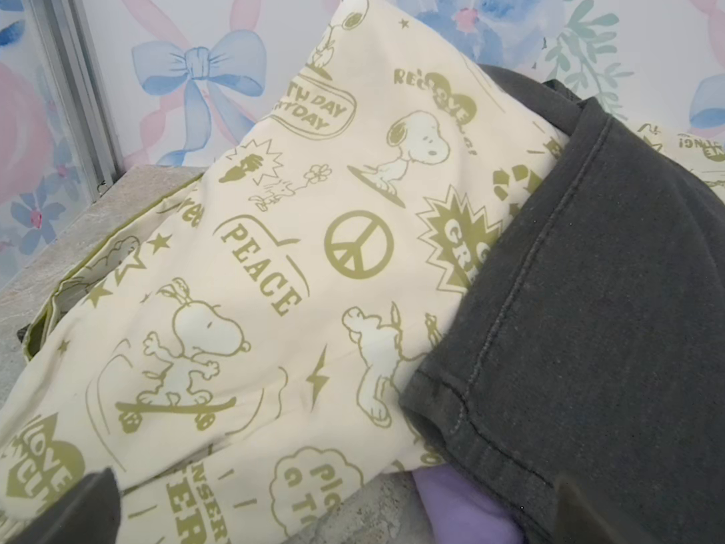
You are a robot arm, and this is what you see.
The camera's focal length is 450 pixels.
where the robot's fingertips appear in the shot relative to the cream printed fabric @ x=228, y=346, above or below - below
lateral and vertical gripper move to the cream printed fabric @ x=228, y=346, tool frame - left 0.042m, down 0.036m
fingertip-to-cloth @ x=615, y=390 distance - 0.148m
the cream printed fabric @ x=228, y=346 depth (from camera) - 0.190m
